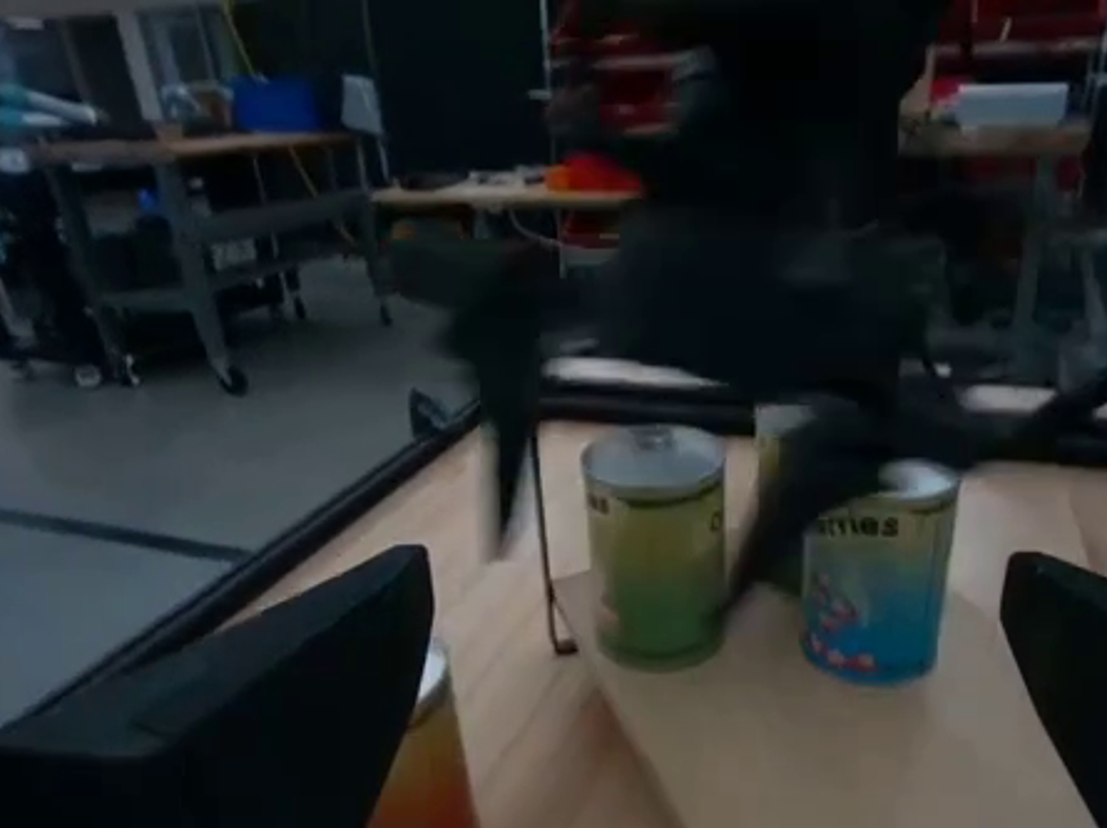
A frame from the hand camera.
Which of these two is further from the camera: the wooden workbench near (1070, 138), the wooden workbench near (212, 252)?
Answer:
the wooden workbench near (212, 252)
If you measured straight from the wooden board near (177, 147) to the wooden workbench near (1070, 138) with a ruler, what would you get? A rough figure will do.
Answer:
132 in
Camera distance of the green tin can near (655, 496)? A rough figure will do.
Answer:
14 in
